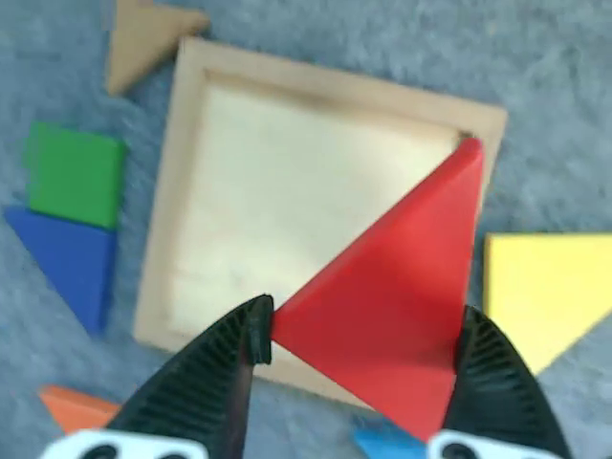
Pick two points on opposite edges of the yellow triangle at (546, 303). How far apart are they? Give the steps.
Actual size: about 5.0 cm
Edges: (546, 233), (546, 367)
Size in the image = 367 - 233 = 134 px
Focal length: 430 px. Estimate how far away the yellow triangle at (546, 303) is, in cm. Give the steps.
Depth = focal length * actual size / size in the image = 430 * 5.0 / 134 = 16.0 cm
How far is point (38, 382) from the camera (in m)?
0.196
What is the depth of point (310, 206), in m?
0.170
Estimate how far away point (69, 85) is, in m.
0.175
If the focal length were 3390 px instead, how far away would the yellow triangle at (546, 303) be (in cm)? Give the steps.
Depth = focal length * actual size / size in the image = 3390 * 5.0 / 134 = 126.5 cm
